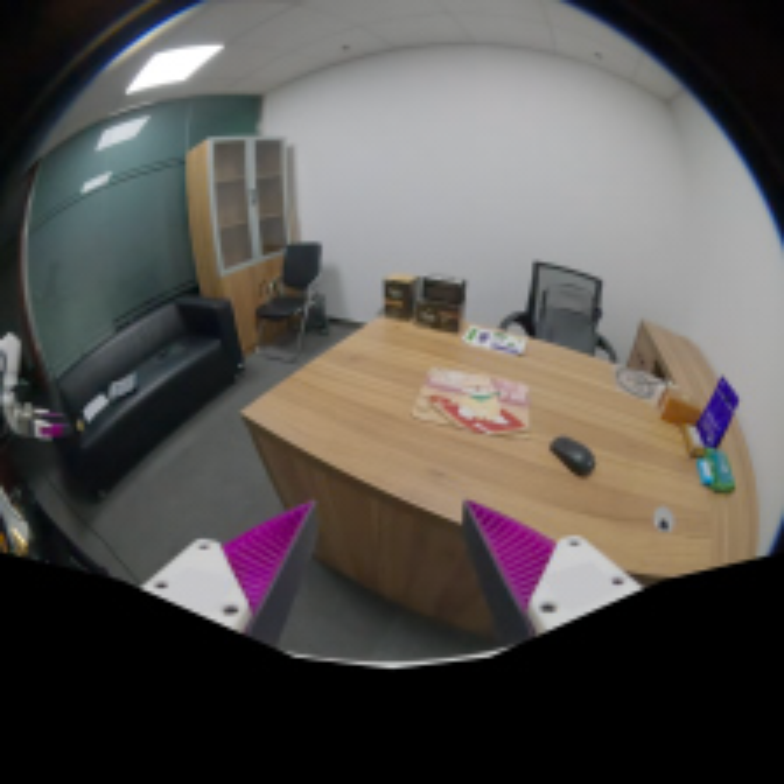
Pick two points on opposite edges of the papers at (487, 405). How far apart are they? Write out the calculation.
Real size: about 25.6 cm
Edge pixels: (421, 394), (528, 412)
Size in pixels = sqrt((528 - 421)^2 + (412 - 394)^2) = 109 px
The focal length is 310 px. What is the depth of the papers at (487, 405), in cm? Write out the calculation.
Depth = focal length * real size / size in pixels = 310 * 25.6 / 109 = 72.8 cm
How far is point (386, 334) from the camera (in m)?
0.983
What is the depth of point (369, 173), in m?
1.865
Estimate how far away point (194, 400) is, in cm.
171.9
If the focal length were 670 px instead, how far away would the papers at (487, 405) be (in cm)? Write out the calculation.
Depth = focal length * real size / size in pixels = 670 * 25.6 / 109 = 157.4 cm
